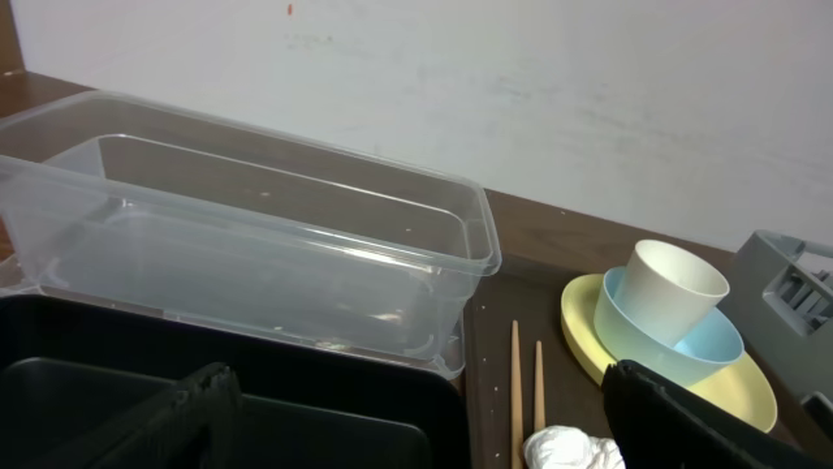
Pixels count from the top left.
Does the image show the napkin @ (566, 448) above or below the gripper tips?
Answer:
below
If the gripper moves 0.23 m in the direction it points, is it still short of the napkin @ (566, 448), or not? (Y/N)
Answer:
N
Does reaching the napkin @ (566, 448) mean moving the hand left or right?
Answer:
right
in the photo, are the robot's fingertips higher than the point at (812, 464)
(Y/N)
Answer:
Y
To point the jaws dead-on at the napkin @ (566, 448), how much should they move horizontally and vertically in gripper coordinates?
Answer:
0.086 m right / 0.145 m down
